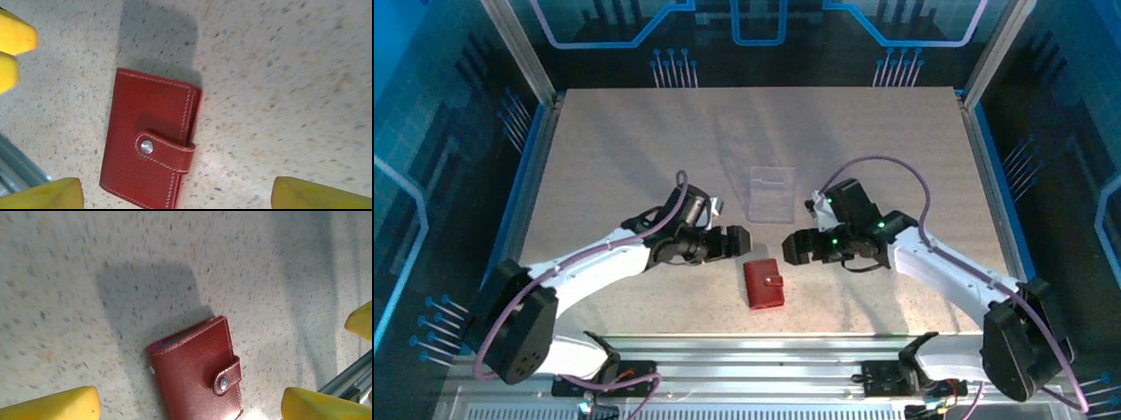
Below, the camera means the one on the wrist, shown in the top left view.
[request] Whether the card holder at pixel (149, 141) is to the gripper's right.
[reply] no
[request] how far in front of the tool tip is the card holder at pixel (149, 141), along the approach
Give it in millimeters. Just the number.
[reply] 85
